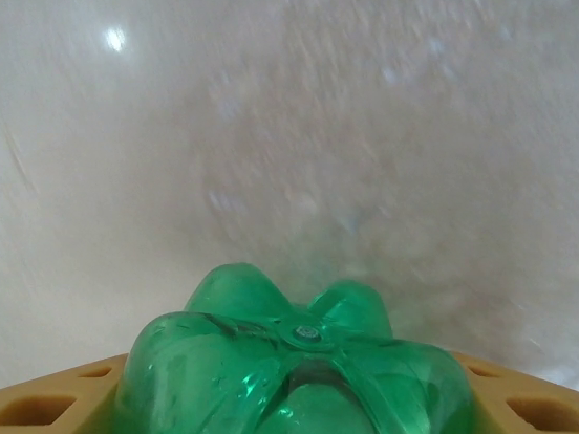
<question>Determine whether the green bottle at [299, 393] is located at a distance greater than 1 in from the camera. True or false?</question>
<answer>true</answer>
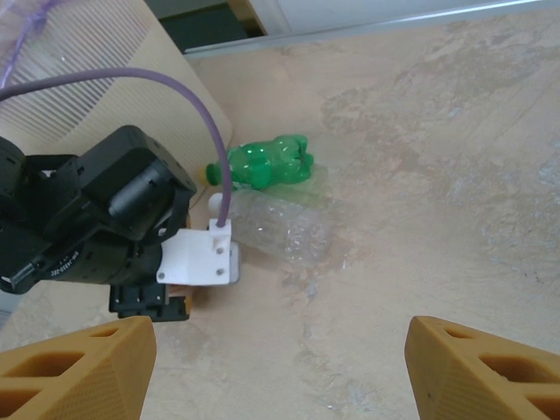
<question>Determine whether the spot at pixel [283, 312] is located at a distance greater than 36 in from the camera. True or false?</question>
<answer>false</answer>
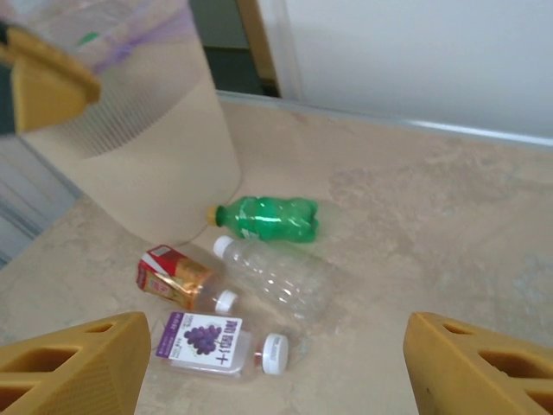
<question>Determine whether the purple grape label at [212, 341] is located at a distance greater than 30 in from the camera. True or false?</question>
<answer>false</answer>
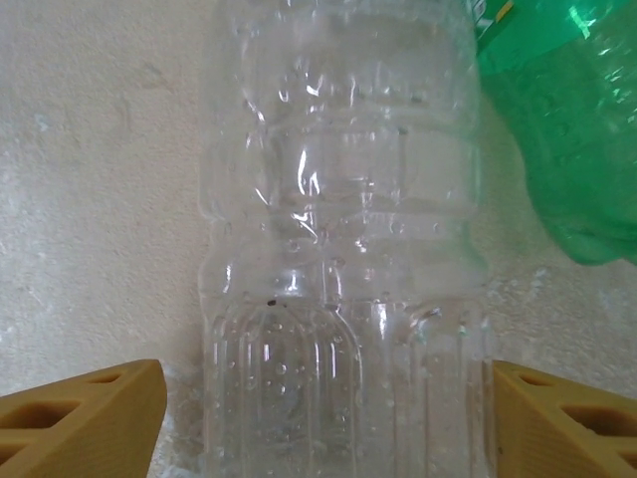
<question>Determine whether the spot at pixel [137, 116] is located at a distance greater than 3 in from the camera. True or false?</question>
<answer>true</answer>
